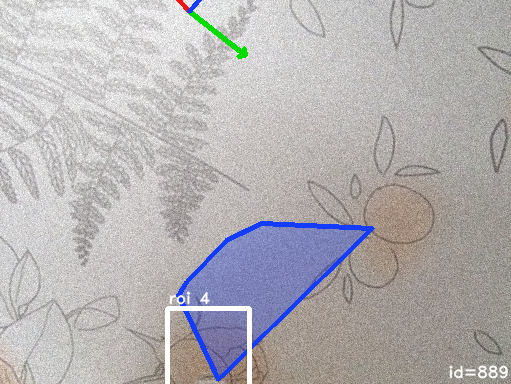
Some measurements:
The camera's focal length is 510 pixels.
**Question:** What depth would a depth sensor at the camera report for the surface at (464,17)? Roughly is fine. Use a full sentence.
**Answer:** As far as I can tell, the surface at (464,17) is 101 mm from the camera.

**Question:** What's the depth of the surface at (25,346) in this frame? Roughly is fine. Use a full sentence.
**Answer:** The distance between the camera and the surface at (25,346) comes out to 94 mm.

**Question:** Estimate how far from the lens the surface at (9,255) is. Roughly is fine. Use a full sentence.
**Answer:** The z-distance from the camera to the surface at (9,255) is 96 mm.

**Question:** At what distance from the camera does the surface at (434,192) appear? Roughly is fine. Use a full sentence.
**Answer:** The surface at (434,192) has a depth from the camera of 98 mm.

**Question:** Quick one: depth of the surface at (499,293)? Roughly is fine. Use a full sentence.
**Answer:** The distance between the camera and the surface at (499,293) comes out to 97 mm.

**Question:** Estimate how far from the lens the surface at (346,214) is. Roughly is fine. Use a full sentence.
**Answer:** The distance between the camera and the surface at (346,214) comes out to 97 mm.

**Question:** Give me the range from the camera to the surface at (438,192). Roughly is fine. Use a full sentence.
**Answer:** Looking through the camera, the surface at (438,192) is about 98 mm away.

